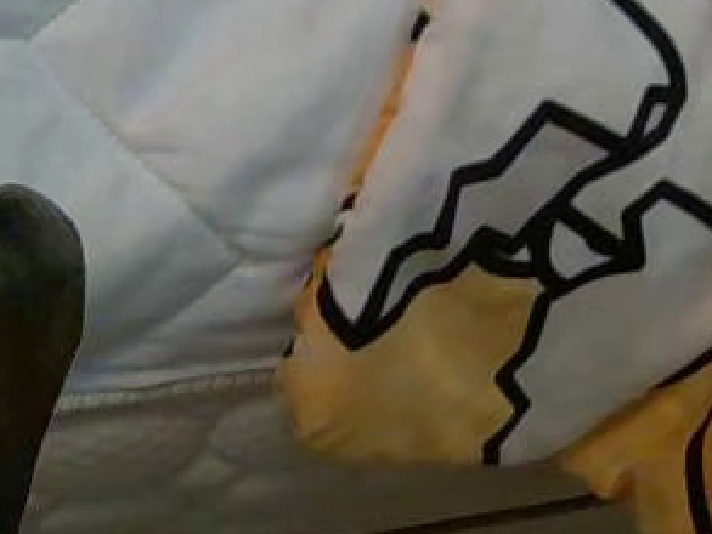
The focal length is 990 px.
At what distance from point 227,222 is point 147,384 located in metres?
0.061

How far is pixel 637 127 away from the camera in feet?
0.965

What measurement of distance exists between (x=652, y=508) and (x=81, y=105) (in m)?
0.235

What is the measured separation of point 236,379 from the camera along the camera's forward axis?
318mm

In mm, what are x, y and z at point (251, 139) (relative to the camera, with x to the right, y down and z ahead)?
(-30, -36, 276)

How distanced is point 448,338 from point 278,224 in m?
0.066

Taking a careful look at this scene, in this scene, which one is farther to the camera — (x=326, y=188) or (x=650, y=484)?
(x=650, y=484)

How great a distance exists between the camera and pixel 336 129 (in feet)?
0.928

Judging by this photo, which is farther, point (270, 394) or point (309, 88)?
point (270, 394)

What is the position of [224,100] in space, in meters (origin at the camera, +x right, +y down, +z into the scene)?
(-0.037, -0.047, 0.274)

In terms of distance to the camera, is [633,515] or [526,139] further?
[633,515]

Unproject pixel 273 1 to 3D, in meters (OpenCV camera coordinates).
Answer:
(-0.024, -0.078, 0.280)

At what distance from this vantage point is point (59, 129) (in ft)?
0.857

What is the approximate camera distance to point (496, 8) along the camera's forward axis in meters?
0.278

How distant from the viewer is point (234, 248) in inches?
11.17

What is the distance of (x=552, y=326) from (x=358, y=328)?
0.070 m

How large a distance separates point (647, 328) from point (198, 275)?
0.148 metres

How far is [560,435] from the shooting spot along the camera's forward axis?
0.354 m

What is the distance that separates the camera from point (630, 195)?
0.989 ft

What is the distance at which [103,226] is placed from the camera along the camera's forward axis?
26.7 centimetres

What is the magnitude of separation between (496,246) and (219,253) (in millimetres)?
84
